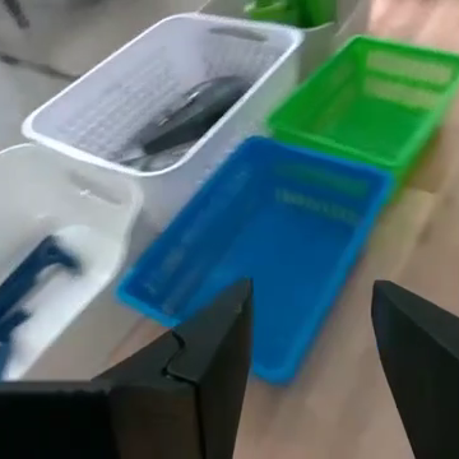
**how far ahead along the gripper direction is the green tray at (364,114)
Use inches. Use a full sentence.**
The approach depth from the fingertips to the green tray at (364,114) is about 12.3 in.

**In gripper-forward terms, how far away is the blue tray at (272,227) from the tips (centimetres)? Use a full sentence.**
Measured along the approach axis, the fingertips are short of the blue tray at (272,227) by 20.4 cm.

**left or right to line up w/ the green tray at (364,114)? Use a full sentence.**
Aligning the TCP with the green tray at (364,114) requires a shift to the right.

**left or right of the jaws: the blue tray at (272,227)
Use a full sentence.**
The lateral correction needed for the blue tray at (272,227) is to the left.

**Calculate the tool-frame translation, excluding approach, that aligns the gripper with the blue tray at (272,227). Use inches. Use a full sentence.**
The in-plane displacement from the gripper axis to the blue tray at (272,227) amounts to 0.6 in to the left and 1.9 in down.

